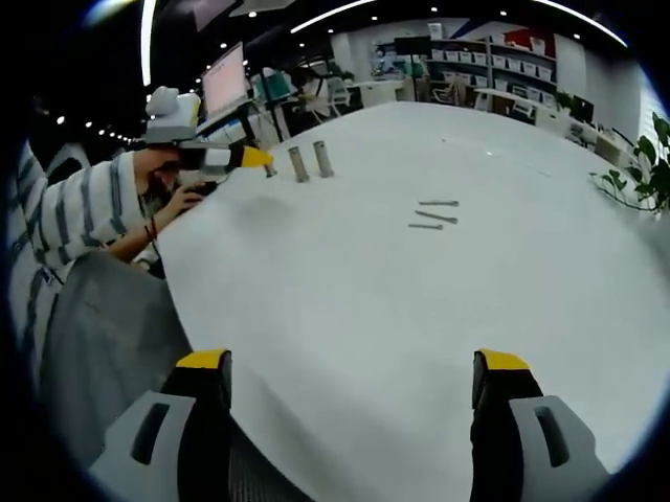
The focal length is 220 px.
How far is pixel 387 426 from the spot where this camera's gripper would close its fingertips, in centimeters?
5.9

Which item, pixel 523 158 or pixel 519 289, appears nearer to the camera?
pixel 519 289

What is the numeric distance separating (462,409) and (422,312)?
0.286 feet

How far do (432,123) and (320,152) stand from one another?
0.425m

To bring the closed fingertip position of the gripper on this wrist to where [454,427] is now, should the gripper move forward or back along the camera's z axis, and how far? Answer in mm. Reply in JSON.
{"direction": "back", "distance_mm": 23}

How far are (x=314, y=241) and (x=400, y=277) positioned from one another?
0.111m

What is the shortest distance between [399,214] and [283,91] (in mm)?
1893

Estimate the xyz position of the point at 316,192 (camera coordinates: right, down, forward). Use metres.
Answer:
(-0.046, -0.100, 0.339)

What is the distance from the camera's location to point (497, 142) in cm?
40.4

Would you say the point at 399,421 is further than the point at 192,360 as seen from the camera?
Yes

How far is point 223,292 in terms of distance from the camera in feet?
0.746

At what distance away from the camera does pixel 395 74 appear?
3210mm

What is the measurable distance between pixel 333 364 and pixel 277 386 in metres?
0.049

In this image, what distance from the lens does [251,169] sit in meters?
0.504

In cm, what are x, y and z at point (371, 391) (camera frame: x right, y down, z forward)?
(1.8, 9.6, 13.5)

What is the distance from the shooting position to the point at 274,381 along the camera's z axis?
150 mm

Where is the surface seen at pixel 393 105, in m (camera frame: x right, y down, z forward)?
(0.218, -0.703, 0.844)

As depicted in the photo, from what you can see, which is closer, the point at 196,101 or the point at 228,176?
the point at 196,101

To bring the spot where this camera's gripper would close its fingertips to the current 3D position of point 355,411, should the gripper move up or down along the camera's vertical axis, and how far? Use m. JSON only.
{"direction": "down", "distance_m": 0.046}

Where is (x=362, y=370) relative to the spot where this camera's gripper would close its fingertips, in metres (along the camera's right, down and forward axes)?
(0.008, 0.023, 0.022)

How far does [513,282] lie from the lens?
0.545 ft

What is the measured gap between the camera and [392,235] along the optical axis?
0.239 metres

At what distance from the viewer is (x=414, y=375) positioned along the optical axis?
5.40 inches

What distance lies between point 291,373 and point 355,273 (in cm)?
11.0

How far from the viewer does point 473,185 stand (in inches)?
11.18

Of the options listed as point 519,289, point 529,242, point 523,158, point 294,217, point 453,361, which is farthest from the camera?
point 523,158

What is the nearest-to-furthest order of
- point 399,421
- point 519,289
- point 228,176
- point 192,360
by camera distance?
point 192,360 → point 399,421 → point 519,289 → point 228,176
